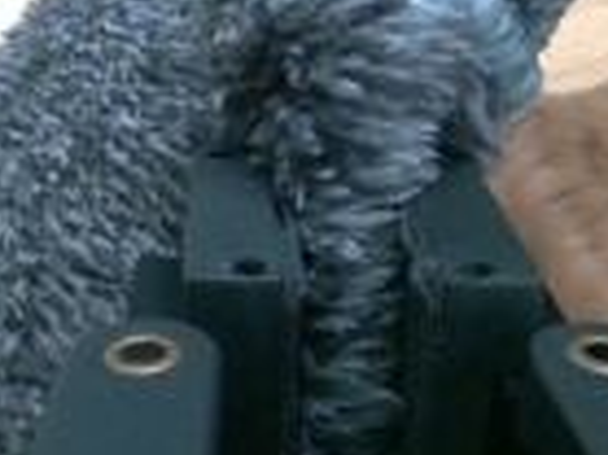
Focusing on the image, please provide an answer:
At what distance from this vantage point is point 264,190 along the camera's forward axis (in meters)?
0.100

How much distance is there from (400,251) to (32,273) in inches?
2.06

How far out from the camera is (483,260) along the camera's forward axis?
8.8 centimetres

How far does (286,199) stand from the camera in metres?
0.100

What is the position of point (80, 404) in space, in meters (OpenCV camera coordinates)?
(-0.017, 0.013, 0.070)

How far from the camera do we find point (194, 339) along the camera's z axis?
0.078 meters

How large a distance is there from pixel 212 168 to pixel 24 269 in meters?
0.035

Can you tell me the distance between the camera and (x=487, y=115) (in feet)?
0.362

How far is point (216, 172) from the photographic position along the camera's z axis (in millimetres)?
103

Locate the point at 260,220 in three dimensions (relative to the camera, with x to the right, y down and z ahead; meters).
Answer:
(-0.004, -0.001, 0.094)

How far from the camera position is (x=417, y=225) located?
94mm

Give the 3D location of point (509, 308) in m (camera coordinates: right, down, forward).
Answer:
(0.018, 0.007, 0.085)

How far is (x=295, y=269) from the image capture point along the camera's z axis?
9.0cm

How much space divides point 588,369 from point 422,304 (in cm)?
1.8

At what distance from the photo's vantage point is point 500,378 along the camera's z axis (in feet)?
0.279
